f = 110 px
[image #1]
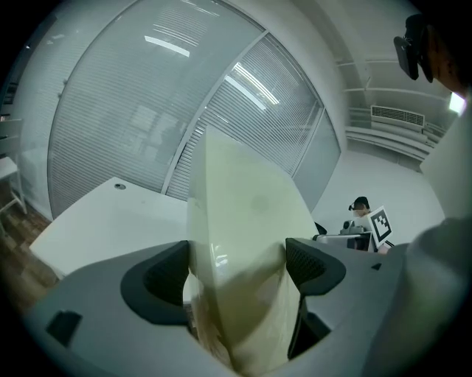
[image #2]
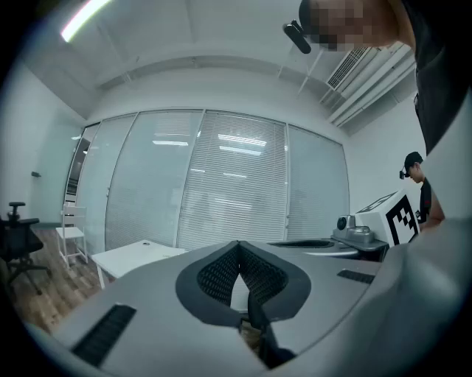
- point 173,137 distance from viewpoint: 1.12 meters
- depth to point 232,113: 1.23 meters
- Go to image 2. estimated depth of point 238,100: 1.26 meters
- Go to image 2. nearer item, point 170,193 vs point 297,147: Point 170,193
